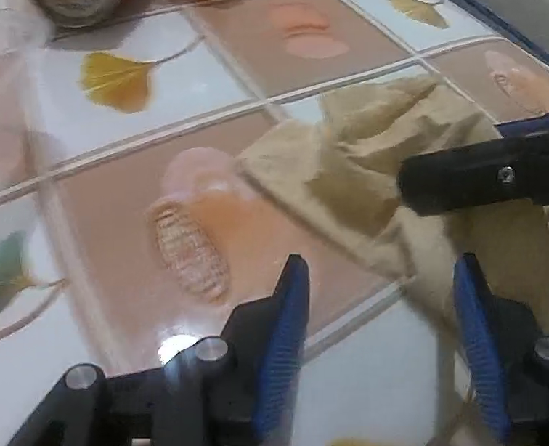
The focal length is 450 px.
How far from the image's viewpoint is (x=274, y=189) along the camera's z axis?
15.9cm

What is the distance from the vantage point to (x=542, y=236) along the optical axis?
119mm

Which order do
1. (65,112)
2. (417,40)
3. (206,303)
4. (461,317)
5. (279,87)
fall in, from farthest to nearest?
(417,40), (279,87), (65,112), (206,303), (461,317)

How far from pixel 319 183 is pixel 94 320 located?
88mm

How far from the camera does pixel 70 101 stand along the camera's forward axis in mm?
175

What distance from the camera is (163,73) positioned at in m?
0.193

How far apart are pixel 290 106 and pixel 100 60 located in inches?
3.79

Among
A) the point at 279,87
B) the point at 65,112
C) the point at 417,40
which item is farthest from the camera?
the point at 417,40

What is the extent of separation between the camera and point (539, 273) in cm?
12.2

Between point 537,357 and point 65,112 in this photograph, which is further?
point 65,112

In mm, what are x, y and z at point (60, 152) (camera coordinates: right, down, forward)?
(-84, -23, 158)

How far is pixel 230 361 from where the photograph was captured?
0.281ft

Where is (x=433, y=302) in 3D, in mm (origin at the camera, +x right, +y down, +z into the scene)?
(50, 27, 136)

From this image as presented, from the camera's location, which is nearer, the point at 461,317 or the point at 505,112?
the point at 461,317

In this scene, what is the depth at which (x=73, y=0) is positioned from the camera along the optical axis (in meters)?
0.191

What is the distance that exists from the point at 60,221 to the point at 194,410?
94 millimetres

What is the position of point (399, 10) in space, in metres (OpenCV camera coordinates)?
(0.078, -0.138, 0.259)

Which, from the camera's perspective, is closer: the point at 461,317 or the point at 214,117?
the point at 461,317

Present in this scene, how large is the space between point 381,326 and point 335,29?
173mm

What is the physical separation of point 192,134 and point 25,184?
7.0cm

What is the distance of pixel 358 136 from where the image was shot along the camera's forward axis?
14.8 cm

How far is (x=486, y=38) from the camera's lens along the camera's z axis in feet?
0.828

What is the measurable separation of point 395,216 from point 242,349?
0.079 metres
